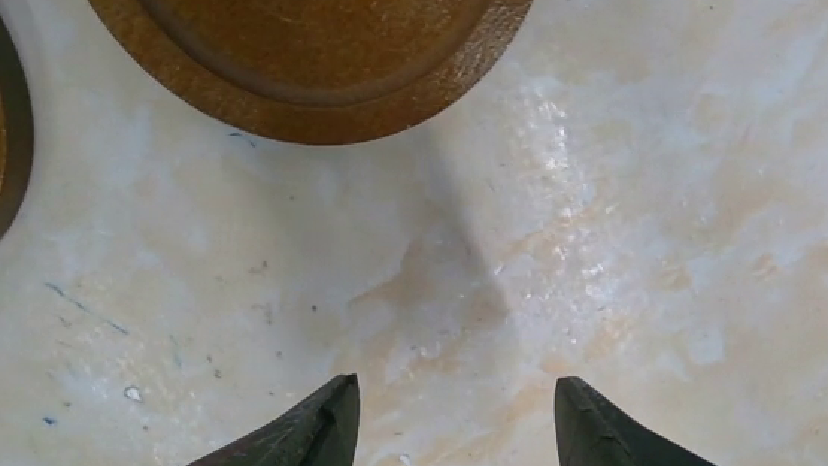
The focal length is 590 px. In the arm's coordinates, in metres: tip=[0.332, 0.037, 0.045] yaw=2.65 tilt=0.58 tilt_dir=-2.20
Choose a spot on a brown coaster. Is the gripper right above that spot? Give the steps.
Brown coaster: at (297, 42)
Spot straight below the gripper: (449, 345)
Gap right in the picture ≈ -0.036 m
Gap up in the picture ≈ 0.082 m
Picture right, in the arm's axes = (cos(yaw), sin(yaw)) = (cos(2.65), sin(2.65)) = (-0.882, 0.472)
Picture up, in the arm's axes = (-sin(yaw), cos(yaw)) = (-0.472, -0.882)
Move = gap right * picture right + gap up * picture up = -0.036 * (-0.882, 0.472) + 0.082 * (-0.472, -0.882) = (-0.007, -0.089) m
Goal = tip + move = (0.332, 0.037) + (-0.007, -0.089) = (0.325, -0.052) m
Length of the move = sqrt((-0.007)^2 + (-0.089)^2) = 0.089 m
Lined up (within 0.02 m)? 0.089 >= 0.02, so no
